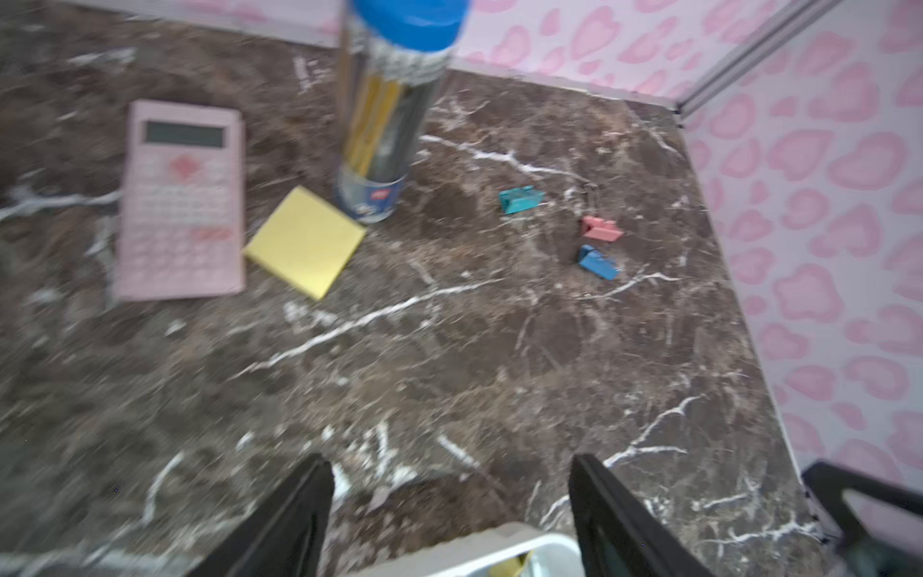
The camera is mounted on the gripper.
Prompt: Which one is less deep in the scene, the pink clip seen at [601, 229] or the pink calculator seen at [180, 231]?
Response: pink calculator

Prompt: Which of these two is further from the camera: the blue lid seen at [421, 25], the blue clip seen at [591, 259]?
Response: blue clip

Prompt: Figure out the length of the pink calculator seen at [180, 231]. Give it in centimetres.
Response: 16.5

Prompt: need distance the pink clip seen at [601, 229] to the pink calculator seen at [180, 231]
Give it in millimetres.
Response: 452

